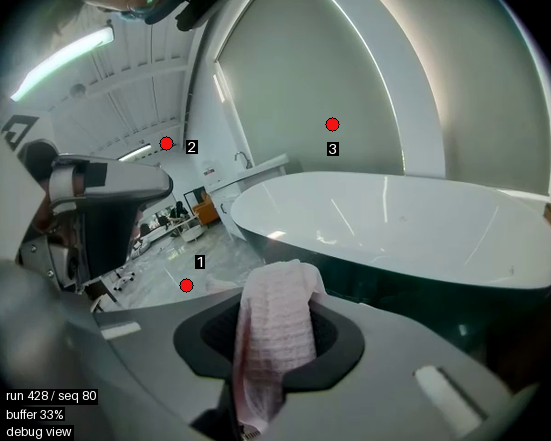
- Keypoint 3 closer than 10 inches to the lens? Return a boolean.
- False
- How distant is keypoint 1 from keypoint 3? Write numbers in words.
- Seventy-seven inches
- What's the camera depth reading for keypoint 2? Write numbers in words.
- One hundred thirty-seven inches
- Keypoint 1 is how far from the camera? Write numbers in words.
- Forty-nine inches
